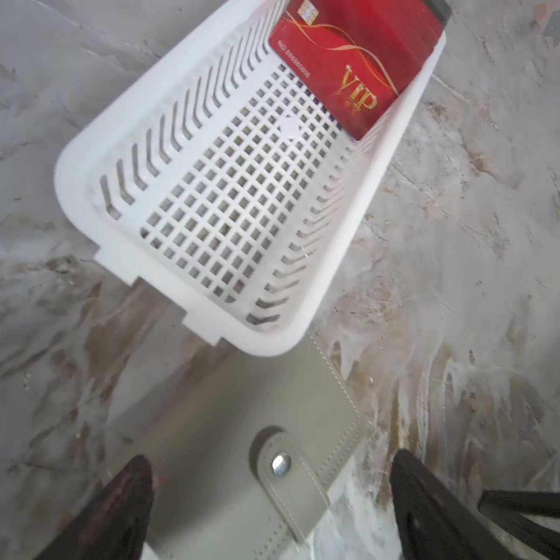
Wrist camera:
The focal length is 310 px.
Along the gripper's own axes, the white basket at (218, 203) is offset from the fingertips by 0.03 m to the left, 0.05 m up and 0.10 m forward.
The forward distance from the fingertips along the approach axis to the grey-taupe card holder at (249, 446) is 0.04 m.
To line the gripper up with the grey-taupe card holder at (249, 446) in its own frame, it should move 0.01 m to the left and 0.04 m down.
